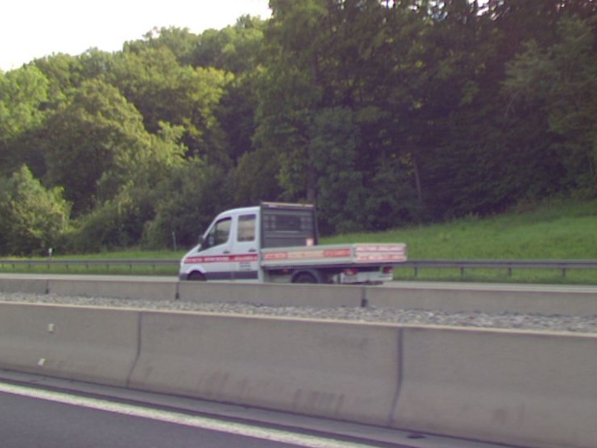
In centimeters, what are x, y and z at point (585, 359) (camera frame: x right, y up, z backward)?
(208, -95, -627)

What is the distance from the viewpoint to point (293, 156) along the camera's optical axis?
56.2m

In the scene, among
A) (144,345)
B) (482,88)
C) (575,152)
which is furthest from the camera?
(482,88)

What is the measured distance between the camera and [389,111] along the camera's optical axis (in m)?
60.0

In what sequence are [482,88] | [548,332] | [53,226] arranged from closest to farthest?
1. [548,332]
2. [482,88]
3. [53,226]

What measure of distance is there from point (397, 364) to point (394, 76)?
157 ft

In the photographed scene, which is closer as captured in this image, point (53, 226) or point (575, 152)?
point (575, 152)

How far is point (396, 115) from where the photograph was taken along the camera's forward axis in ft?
187

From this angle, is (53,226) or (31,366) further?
(53,226)

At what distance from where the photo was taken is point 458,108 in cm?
5268

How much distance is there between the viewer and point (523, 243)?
37.3 metres

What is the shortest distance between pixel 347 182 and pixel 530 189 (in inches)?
436

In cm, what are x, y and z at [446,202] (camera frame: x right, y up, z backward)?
(984, 135, -5756)

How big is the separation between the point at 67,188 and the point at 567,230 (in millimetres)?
50927

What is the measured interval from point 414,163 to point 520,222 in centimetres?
1210

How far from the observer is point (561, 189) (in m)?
52.9

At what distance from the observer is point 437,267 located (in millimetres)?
17768

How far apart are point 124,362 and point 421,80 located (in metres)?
45.6

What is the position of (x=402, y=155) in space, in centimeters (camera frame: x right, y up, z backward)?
(757, 484, -6322)

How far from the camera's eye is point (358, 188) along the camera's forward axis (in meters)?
54.1

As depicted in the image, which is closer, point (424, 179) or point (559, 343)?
point (559, 343)

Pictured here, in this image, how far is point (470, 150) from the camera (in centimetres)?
5399

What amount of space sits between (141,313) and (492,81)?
46.6 meters
